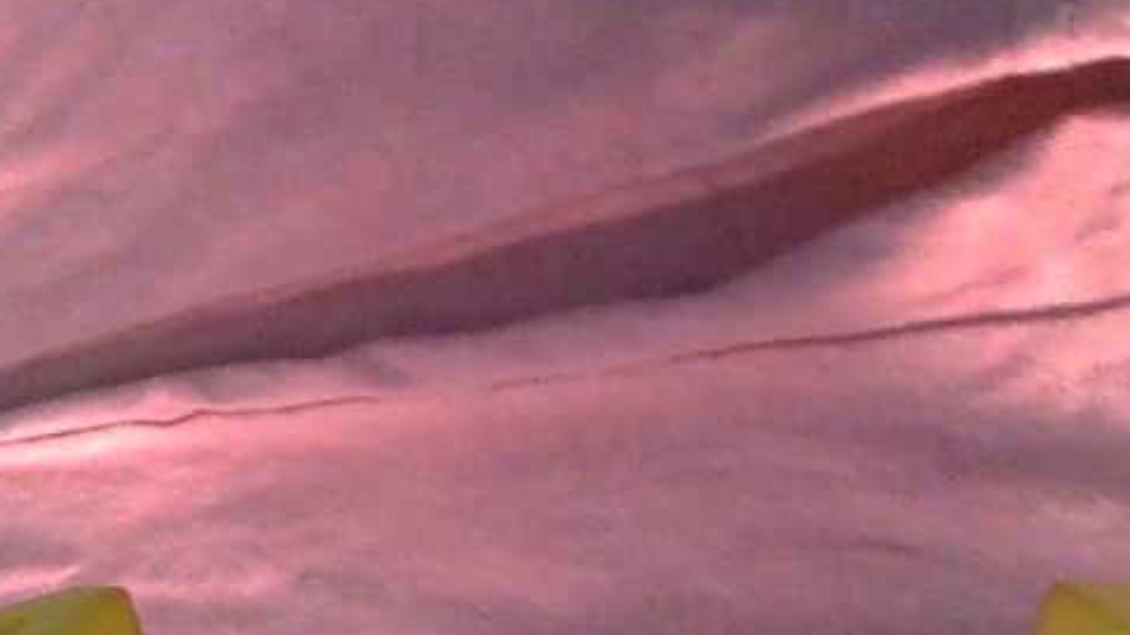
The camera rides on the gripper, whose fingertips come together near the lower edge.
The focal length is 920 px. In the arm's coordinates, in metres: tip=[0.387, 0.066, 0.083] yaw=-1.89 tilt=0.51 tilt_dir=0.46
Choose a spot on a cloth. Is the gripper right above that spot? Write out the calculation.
Cloth: pixel (521, 73)
Spot straight below the gripper: (734, 453)
Offset right in the picture ≈ -0.039 m
Offset up in the picture ≈ 0.066 m
Picture right, in the arm's axes = (cos(yaw), sin(yaw)) = (cos(-1.89), sin(-1.89)) = (-0.314, -0.949)
Picture up, in the arm's axes = (-sin(yaw), cos(yaw)) = (0.949, -0.314)
Move = offset right × picture right + offset up × picture up = -0.039 × (-0.314, -0.949) + 0.066 × (0.949, -0.314) = (0.075, 0.016) m
New position = tip + move = (0.387, 0.066) + (0.075, 0.016) = (0.462, 0.082) m
Distance to move = √(0.075² + 0.016²) = 0.077 m
Lined up (within 0.02 m)? 0.077 ≥ 0.02, so no
